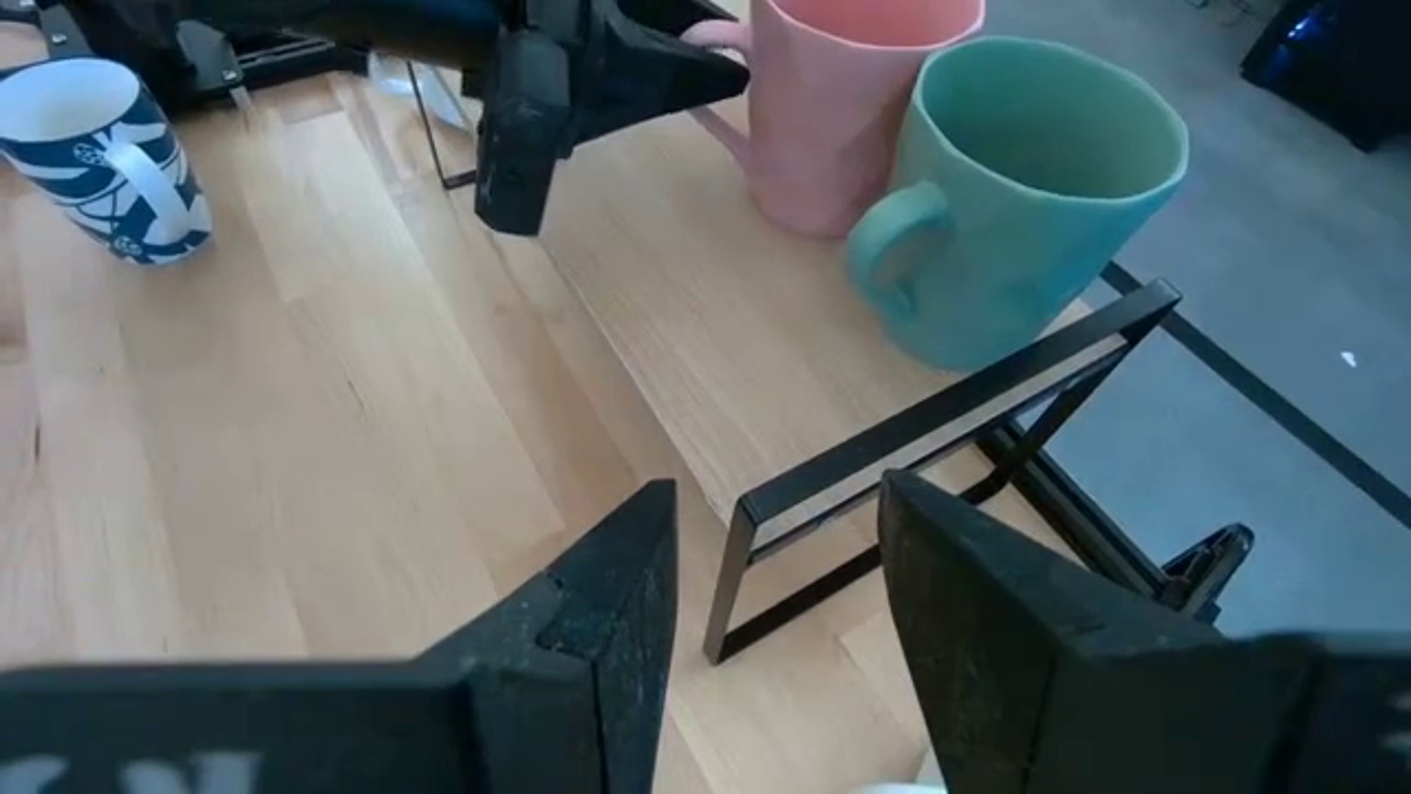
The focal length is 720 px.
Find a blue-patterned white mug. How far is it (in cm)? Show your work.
Pixel: (91, 144)
Edges: (55, 204), (155, 104)
Size in pixels = sqrt((155 - 55)^2 + (204 - 104)^2) = 141 px
Physical size: about 8.3 cm
Distance from the camera = focal length * physical size / size in pixels = 720 * 8.3 / 141 = 42.4 cm
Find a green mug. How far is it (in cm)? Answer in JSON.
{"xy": [1046, 144], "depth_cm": 26.1}
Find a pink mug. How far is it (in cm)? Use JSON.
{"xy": [834, 54], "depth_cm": 24.6}
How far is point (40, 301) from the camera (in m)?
0.463
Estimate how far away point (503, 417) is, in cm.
43.6
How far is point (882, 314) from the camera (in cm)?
28.2
